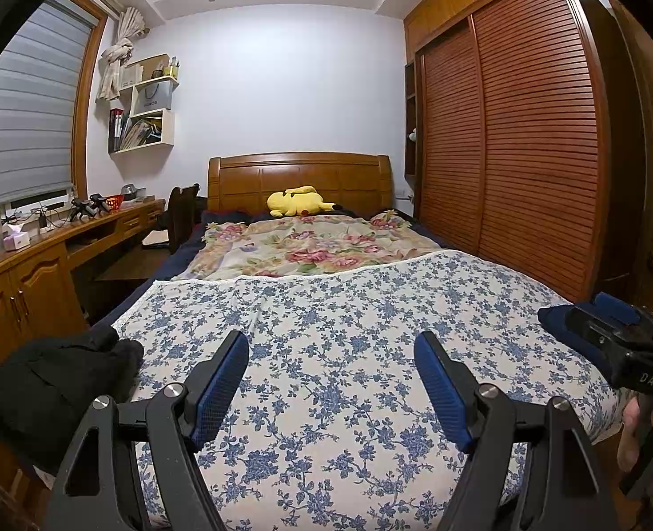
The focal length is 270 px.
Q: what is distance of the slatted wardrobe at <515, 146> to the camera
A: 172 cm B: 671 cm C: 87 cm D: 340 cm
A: C
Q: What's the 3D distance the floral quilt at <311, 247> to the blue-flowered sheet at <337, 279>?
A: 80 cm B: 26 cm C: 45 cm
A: C
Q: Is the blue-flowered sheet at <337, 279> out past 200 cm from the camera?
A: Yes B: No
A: B
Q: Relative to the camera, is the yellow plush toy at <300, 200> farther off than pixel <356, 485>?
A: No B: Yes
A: B
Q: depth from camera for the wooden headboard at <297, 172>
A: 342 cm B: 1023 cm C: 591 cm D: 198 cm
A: D
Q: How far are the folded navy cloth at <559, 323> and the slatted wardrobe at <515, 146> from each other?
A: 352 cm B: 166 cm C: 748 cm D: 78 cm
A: D
